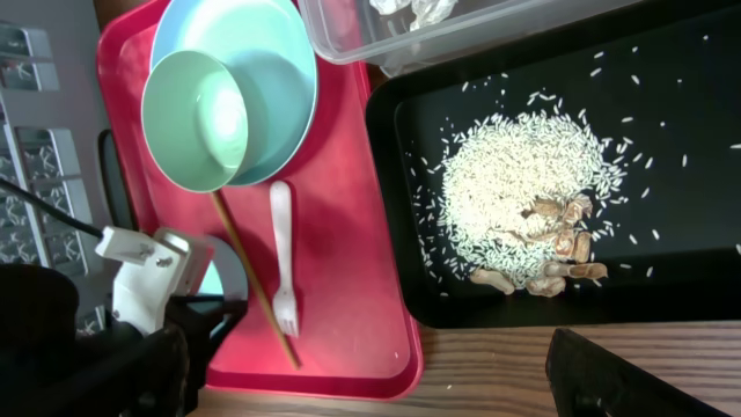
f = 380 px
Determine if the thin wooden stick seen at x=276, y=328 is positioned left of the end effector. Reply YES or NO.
YES
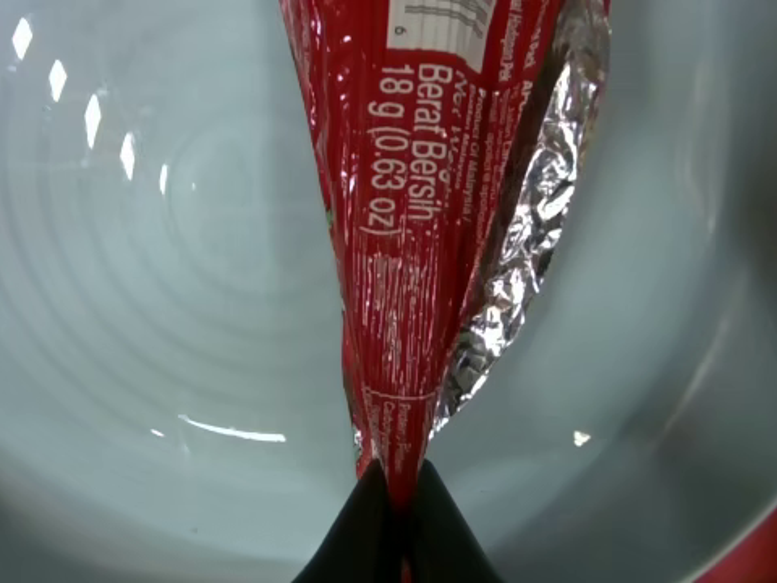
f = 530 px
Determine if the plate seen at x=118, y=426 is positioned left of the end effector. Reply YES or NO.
YES
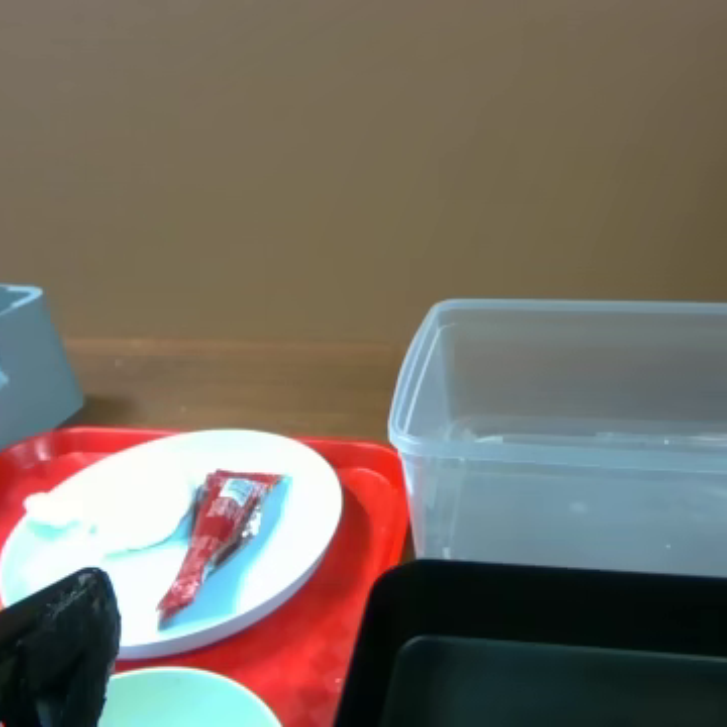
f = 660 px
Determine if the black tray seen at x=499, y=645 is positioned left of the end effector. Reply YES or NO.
NO
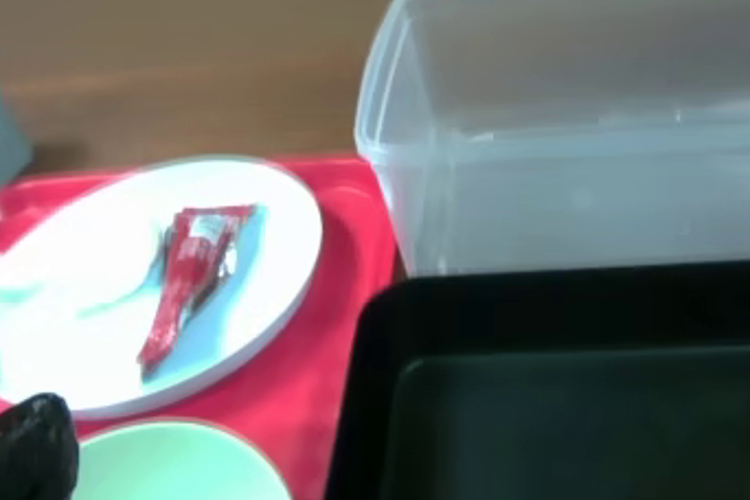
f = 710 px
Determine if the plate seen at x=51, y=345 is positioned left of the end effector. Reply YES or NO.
YES
